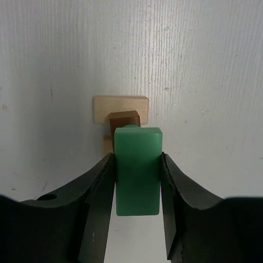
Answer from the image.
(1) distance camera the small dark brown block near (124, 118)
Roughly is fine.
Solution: The small dark brown block near (124, 118) sits about 21 cm away.
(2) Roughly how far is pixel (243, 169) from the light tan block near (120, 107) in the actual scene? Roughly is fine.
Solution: About 19 cm apart.
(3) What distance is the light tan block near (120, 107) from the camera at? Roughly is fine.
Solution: That's 24 cm.
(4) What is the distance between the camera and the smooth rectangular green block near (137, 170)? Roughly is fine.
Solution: Its depth is about 14 cm.
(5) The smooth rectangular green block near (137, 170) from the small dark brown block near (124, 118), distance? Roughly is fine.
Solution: Somewhere around 8 cm.
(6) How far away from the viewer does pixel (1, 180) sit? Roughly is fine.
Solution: It's roughly 26 cm from the lens.
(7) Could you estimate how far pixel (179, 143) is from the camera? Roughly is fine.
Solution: Looks like 27 cm.
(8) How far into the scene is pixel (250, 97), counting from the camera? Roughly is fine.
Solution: Roughly 26 cm.
